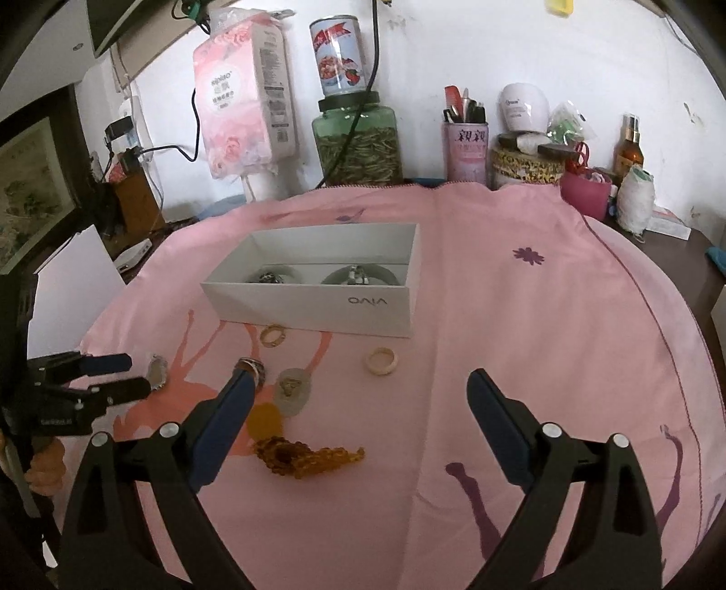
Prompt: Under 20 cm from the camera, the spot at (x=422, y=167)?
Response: nope

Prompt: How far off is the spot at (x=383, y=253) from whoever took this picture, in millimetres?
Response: 268 mm.

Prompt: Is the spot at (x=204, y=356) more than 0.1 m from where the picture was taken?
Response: yep

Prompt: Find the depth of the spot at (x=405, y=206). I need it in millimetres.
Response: 357 mm or so.

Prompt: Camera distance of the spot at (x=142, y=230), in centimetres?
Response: It's 61 cm away.

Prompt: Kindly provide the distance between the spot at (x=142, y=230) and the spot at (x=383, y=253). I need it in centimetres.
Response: Best guess: 75 cm.

